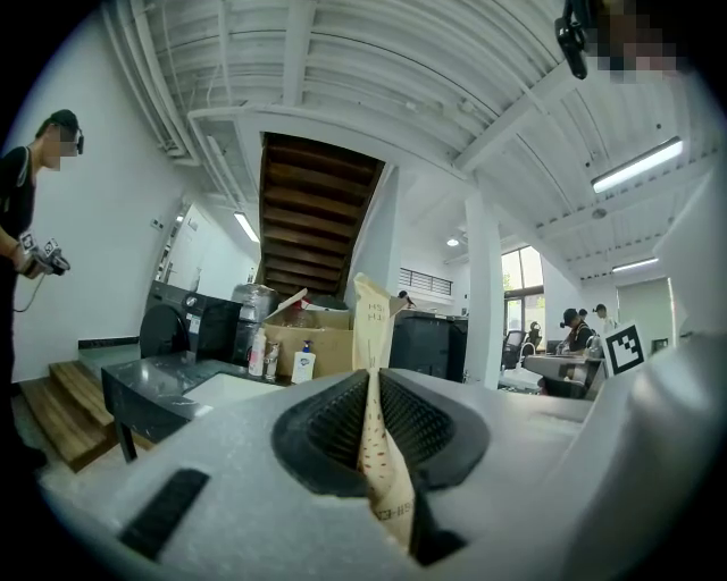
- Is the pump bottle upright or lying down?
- Upright.
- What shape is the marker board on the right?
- The marker board on the right is square.
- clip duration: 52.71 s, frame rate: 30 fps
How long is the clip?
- The clip is 52.71 s long.
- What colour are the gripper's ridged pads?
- The gripper's ridged pads are black.
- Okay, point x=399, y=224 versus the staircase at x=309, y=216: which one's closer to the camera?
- Point x=399, y=224.
